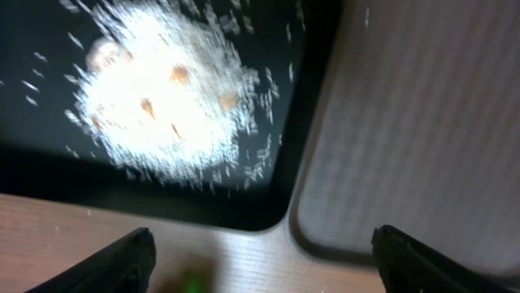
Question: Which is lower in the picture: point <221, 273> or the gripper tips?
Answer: point <221, 273>

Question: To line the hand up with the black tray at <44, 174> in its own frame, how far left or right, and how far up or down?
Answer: left 6.7 inches, then down 1.4 inches

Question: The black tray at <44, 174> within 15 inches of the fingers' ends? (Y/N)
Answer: Y

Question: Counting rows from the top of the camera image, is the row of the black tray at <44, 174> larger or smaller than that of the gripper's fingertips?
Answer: smaller

